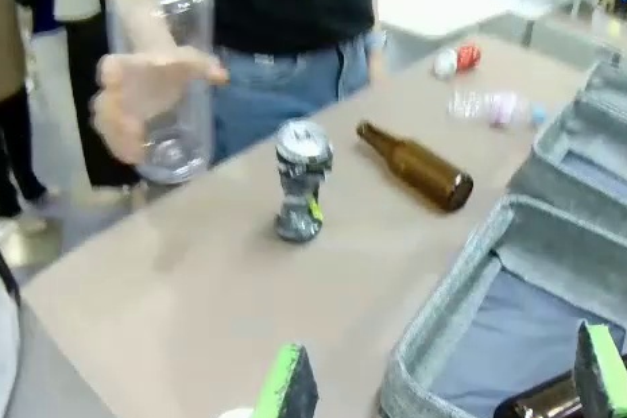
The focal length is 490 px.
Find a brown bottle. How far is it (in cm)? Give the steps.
Pixel: (448, 188)
Opposite edges: (402, 179), (422, 147)
Apparent size = sqrt((422 - 402)**2 + (179 - 147)**2) = 38 px
Physical size ~ 5.0 cm
Depth = focal length * physical size / apparent size = 490 * 5.0 / 38 = 64.5 cm
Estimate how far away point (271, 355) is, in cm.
43.3
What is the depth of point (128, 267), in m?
0.49
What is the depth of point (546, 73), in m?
1.06
